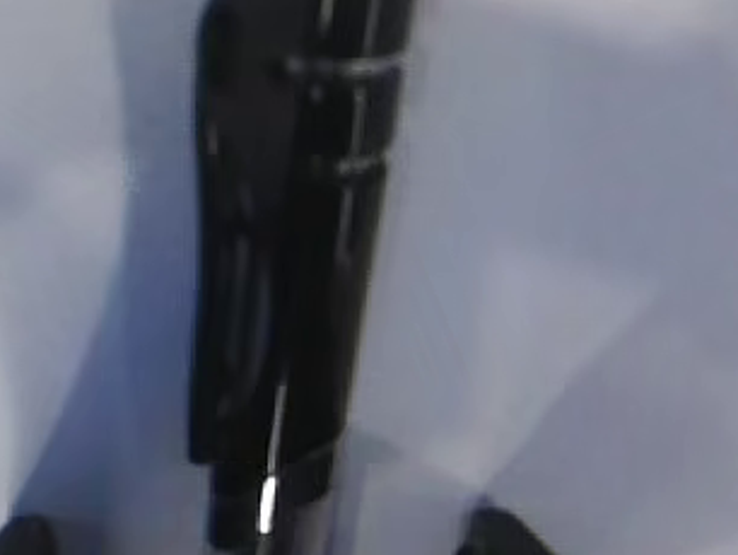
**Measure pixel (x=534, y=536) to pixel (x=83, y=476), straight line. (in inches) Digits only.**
1.7

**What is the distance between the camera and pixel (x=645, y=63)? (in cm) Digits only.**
9.9

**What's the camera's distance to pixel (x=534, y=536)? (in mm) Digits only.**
111

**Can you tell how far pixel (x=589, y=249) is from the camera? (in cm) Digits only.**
10.6

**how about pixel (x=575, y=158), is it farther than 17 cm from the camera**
no

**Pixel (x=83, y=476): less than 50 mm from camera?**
no

